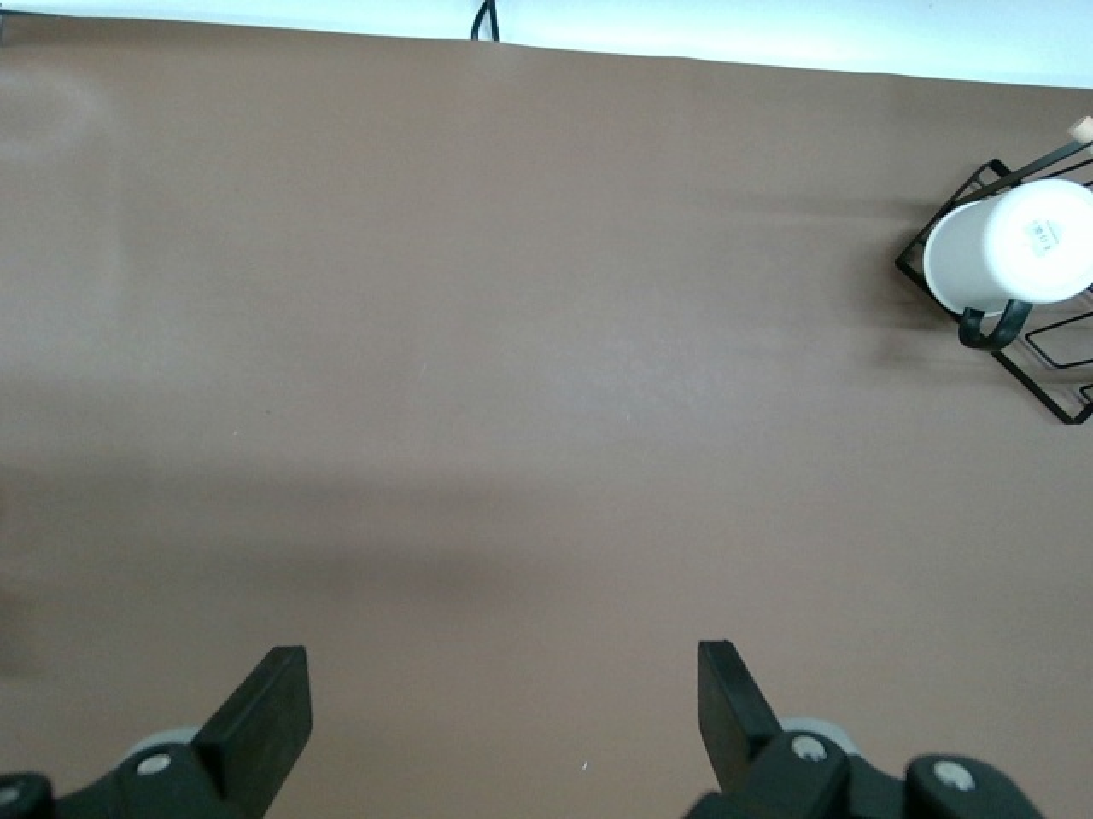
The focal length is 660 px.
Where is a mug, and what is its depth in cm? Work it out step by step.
Position in the image: (1011, 251)
Opposite edges: (985, 198), (1048, 302)
Apparent size = sqrt((1048 - 985)^2 + (302 - 198)^2) = 122 px
Real size: about 8.9 cm
Distance = focal length * real size / apparent size = 660 * 8.9 / 122 = 48.1 cm
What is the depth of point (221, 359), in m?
0.610
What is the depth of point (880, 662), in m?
0.608
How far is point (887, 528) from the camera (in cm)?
60.8
